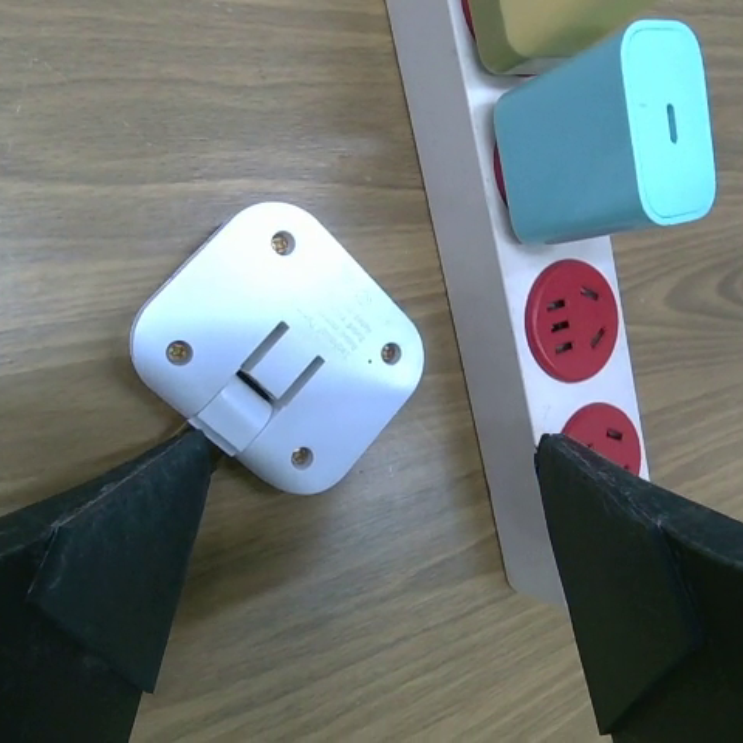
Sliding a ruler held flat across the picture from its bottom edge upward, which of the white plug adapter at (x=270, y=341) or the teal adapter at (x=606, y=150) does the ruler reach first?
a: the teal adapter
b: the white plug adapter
b
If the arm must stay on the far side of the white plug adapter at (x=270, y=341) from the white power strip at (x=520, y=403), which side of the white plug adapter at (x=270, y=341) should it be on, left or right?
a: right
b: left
b
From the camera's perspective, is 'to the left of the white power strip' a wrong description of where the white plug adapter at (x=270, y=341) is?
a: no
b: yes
a
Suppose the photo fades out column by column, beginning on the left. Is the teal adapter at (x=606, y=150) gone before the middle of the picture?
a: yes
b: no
b
